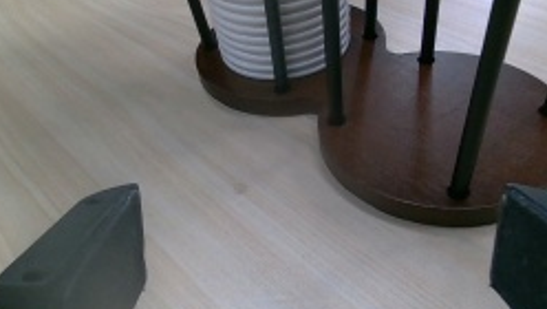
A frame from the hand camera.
**Question:** what depth is the surface at 270,190 at
Roughly is fine. Don't use digits.
**Answer:** twenty-one centimetres

**Question:** i need the depth for the surface at 371,171
Roughly is fine. Don't use digits.
**Answer:** nineteen centimetres

**Question:** Range to the surface at 215,137? Roughly is fine. Don't use digits.
**Answer:** twenty-four centimetres

**Question:** How far does the camera sit from the surface at 151,80? Roughly is fine. Don't use digits.
**Answer:** twenty-nine centimetres

